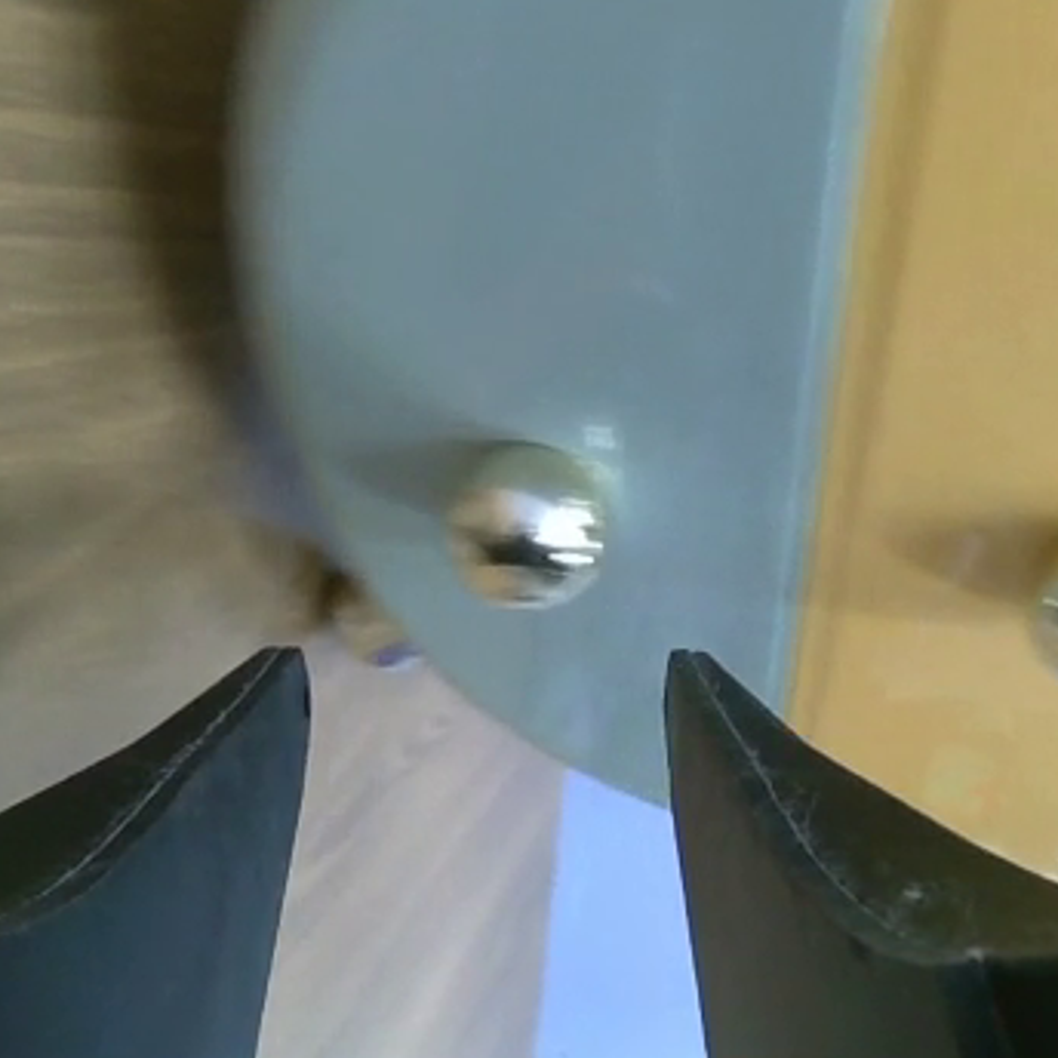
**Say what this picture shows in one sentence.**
Two dark gripper fingers point toward a shiny metallic knob on a gray-blue panel with a curved edge, beside a yellow-orange panel, with a blurry wood-grain surface behind.

**Planning a pinch grasp on the small shiny knob at (527, 524): how wide is it? Tell me briefly.**
My estimate is 2.1 cm.

**How far is the small shiny knob at (527, 524) from me, looking through this camera? Tell me briefly.**
It's 16.0 cm away.

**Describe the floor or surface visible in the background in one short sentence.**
The background shows a brownish surface with a wood-grain look.

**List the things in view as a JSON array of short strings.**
["shiny metallic knob", "gray-blue panel with a curved edge", "yellow-orange panel", "partly visible knob at the right edge", "two dark gripper fingers", "wood-grain surface", "pale blue flat area", "small blurry object with a purple tip"]

